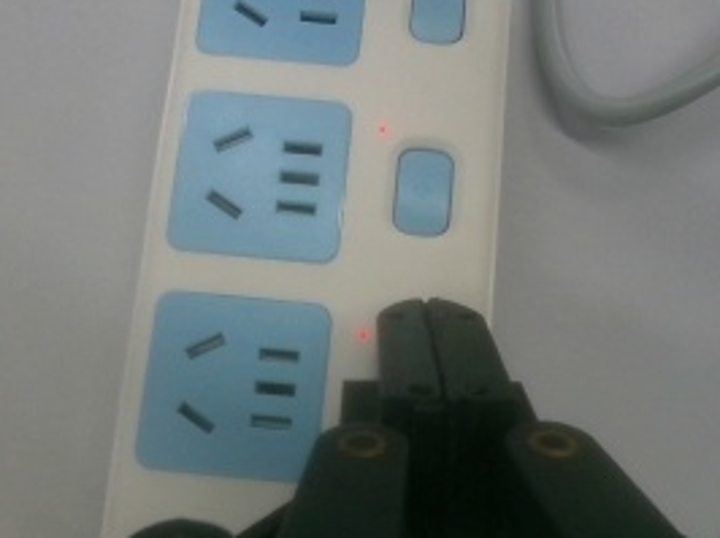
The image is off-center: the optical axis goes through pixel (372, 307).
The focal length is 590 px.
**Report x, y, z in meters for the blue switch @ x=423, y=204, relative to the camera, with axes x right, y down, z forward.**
(0.010, -0.021, 0.119)

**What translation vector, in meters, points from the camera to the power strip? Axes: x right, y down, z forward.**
(-0.009, -0.024, 0.119)

